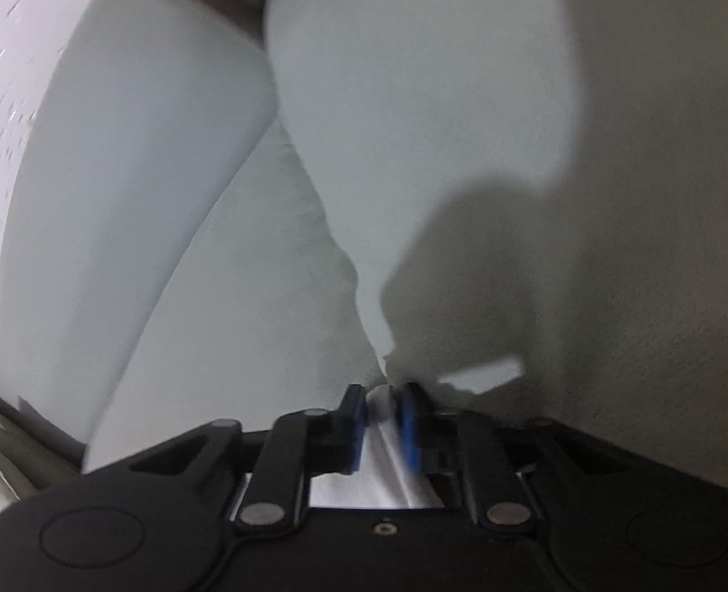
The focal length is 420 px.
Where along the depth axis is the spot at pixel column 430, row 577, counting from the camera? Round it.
4 cm
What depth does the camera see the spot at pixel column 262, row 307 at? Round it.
27 cm
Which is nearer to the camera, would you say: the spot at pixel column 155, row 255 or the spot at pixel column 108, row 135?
the spot at pixel column 108, row 135
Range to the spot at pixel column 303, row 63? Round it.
23 cm
